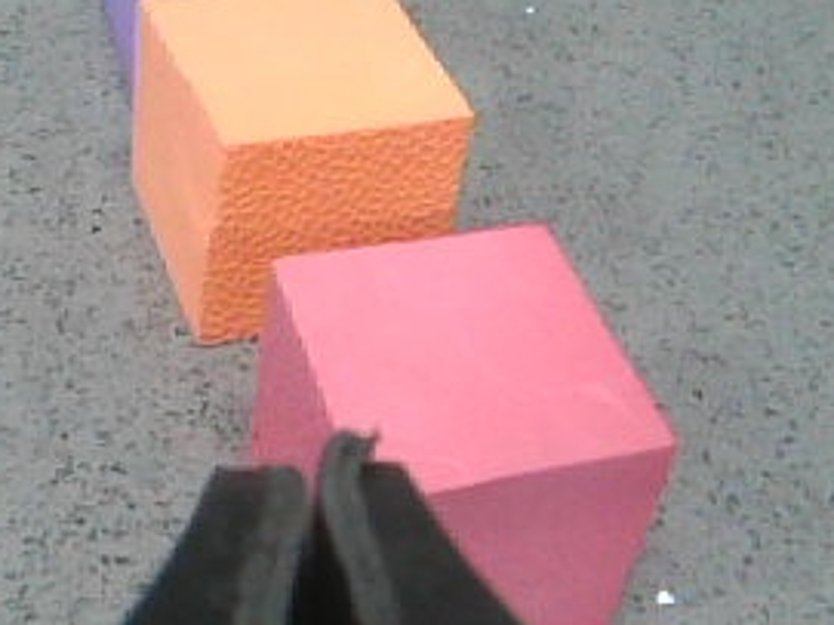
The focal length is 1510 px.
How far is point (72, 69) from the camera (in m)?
0.424
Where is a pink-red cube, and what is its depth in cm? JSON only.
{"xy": [475, 407], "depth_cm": 26.2}
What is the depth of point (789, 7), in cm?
48.7
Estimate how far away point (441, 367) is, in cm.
26.9
